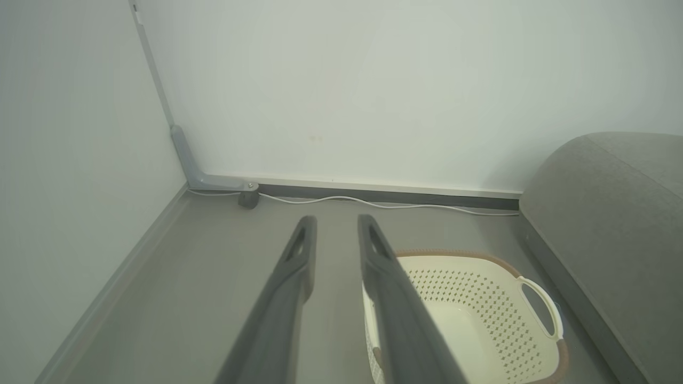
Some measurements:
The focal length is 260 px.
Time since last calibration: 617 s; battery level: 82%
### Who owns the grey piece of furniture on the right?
Can't tell from the photo

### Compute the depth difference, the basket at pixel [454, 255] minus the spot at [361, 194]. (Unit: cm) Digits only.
-34.4

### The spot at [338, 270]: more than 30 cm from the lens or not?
yes

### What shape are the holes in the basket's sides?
Small and round

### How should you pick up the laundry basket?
Grip it by a handle

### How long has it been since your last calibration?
It has been 617 seconds since my last calibration.

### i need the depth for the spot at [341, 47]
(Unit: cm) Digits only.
59.2

